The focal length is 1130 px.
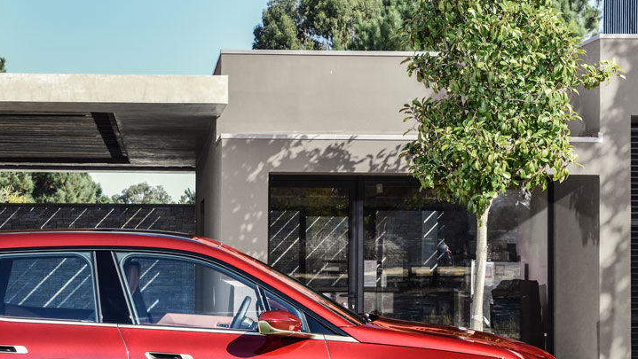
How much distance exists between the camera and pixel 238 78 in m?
10.5

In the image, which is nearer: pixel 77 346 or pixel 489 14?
pixel 77 346

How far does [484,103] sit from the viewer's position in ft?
29.2

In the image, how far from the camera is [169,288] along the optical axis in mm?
6414

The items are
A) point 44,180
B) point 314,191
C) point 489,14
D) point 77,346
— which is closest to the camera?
point 77,346

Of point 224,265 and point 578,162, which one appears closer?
point 224,265

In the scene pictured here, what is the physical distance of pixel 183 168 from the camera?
63.6 feet

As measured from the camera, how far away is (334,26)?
51977 millimetres

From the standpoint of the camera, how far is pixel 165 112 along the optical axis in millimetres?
10143

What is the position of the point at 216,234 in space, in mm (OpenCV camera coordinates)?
(-959, 516, 10585)

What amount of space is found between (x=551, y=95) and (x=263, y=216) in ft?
9.25

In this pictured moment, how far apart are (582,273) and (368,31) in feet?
85.3

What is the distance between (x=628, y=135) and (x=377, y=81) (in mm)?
2323

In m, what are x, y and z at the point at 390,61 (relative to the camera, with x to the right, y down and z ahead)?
(0.68, -1.11, 10.66)

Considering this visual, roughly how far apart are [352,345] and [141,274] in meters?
1.27

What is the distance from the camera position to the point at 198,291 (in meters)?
6.76

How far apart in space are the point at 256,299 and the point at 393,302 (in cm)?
434

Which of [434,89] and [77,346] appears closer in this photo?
[77,346]

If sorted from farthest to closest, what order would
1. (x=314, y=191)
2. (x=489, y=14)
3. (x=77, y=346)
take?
(x=314, y=191) → (x=489, y=14) → (x=77, y=346)

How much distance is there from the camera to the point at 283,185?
10.6 m

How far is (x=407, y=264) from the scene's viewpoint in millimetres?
10664

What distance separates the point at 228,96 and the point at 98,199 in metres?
41.9

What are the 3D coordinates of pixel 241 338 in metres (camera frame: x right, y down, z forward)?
(-0.43, 0.89, 6.30)
